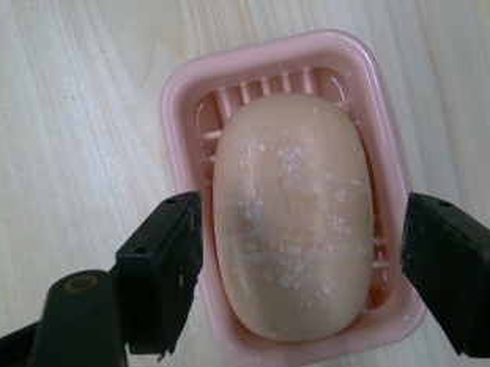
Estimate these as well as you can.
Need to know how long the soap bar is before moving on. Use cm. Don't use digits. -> nine centimetres
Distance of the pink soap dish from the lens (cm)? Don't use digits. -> thirteen centimetres
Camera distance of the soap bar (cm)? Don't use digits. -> twelve centimetres
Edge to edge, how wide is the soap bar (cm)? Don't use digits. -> six centimetres
